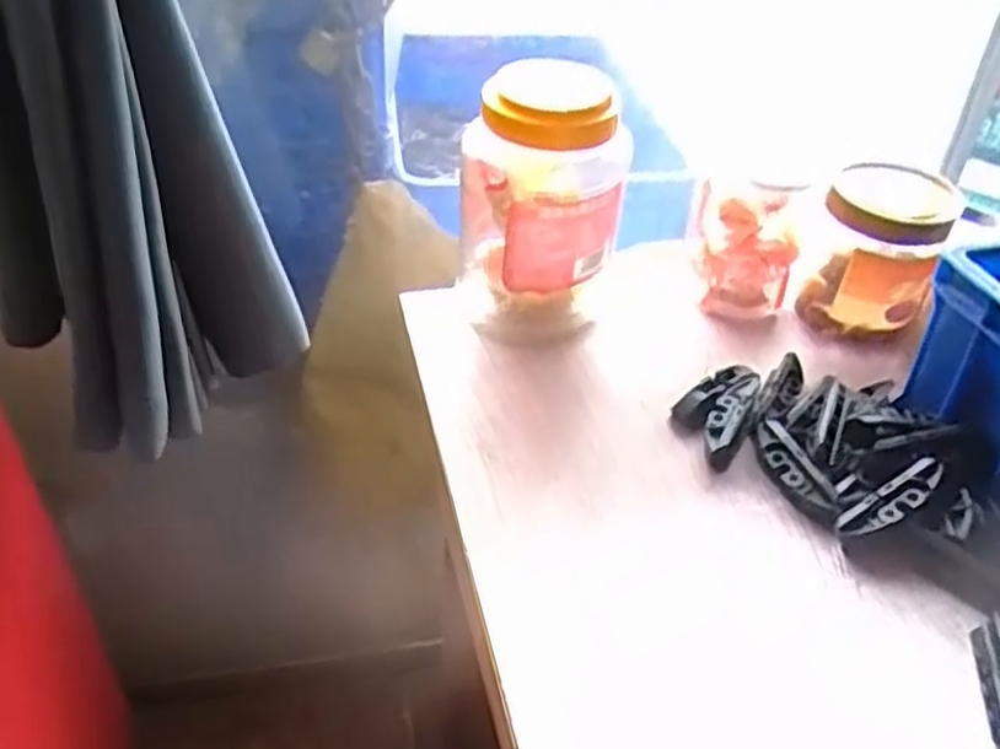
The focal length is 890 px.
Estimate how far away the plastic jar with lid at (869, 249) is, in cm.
62.9
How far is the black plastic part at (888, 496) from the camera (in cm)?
48.5
